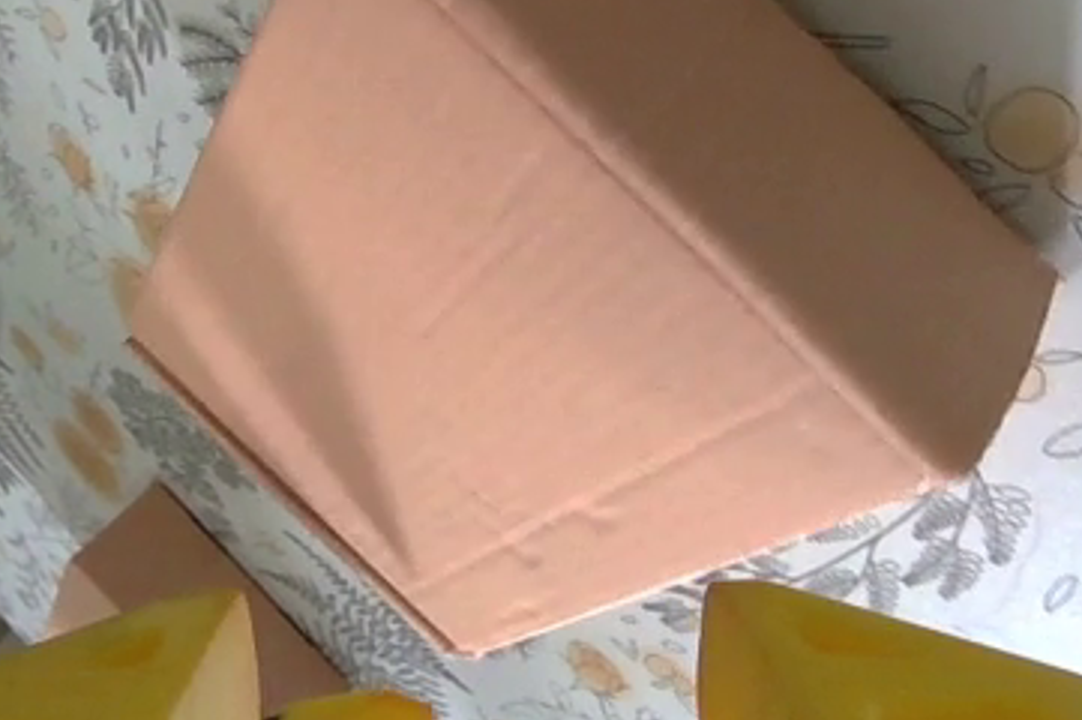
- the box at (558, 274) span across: 96 millimetres
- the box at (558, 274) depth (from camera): 151 millimetres
